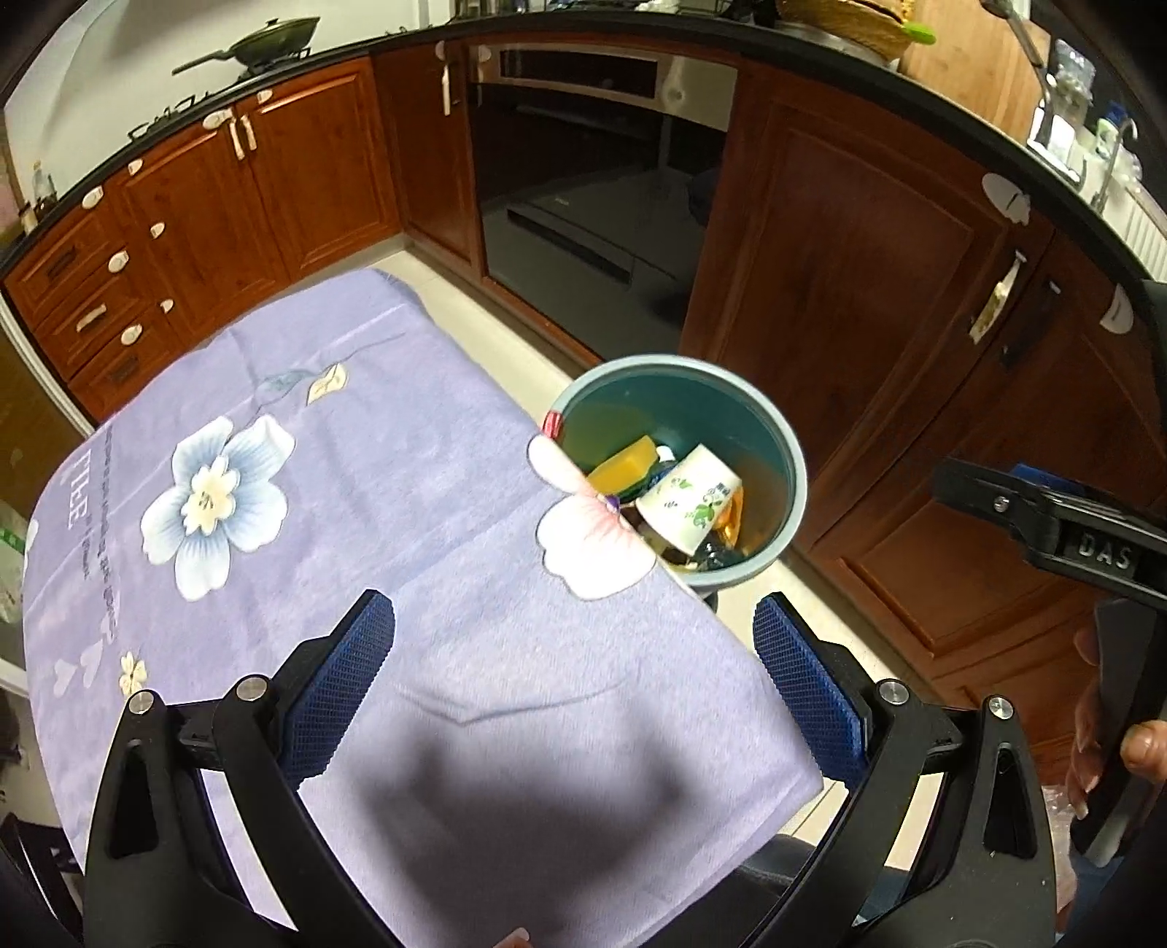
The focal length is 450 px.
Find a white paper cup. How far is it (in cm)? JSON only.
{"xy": [683, 508], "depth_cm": 37.2}
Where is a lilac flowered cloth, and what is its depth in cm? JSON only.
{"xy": [561, 755], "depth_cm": 19.2}
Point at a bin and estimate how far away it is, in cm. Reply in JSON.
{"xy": [686, 402], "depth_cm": 45.7}
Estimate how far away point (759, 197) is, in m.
0.411
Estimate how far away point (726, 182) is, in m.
0.427
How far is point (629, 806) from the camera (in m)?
0.177
